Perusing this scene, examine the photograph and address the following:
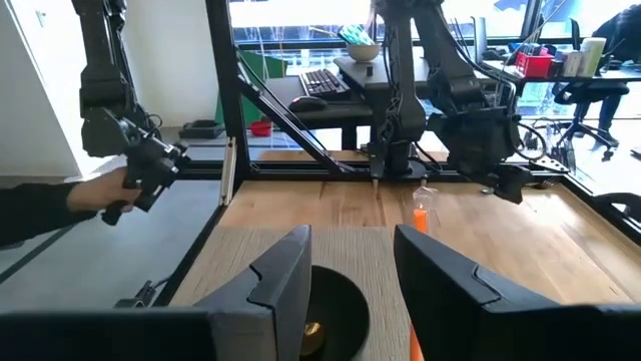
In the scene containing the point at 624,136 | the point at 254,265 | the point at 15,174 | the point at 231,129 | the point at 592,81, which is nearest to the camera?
the point at 254,265

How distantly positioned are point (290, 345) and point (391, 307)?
0.396 meters

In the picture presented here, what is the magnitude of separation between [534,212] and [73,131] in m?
3.439

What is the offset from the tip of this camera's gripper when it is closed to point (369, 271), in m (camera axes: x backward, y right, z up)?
(-0.387, 0.054, -0.118)

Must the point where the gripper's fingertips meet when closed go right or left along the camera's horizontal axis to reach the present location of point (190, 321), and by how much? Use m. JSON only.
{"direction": "left", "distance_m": 0.025}

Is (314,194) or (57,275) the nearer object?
(314,194)

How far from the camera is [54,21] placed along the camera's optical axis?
2563mm

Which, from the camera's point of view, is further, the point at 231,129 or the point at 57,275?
the point at 57,275

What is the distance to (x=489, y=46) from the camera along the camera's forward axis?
10.892ft

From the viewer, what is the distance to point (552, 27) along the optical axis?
10.073ft

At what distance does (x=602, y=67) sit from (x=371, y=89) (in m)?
2.140

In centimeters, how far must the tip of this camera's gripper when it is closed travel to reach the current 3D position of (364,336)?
24.3

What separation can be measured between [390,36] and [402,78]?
8.6 centimetres

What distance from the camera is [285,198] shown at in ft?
2.307

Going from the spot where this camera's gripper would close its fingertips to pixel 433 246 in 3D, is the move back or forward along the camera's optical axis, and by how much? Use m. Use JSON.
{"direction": "back", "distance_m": 0.023}

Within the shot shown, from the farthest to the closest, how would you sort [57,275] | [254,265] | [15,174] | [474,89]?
[15,174], [57,275], [474,89], [254,265]

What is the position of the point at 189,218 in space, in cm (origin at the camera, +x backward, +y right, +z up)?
(-67.4, -28.7, -7.5)

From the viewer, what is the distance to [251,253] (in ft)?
1.777

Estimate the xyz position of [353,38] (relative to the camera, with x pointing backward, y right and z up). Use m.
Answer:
(-1.397, 0.112, 0.621)

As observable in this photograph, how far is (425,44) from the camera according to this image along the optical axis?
0.559 metres

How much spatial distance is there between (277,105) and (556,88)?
342.3cm

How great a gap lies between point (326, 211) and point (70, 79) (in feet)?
10.389

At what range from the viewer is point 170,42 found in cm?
333.4

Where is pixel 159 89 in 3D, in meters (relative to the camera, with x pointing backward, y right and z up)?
(-3.543, -1.847, 1.018)

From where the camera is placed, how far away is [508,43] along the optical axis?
3325mm

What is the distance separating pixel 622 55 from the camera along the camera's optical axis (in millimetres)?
2535

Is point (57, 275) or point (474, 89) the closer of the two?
point (474, 89)
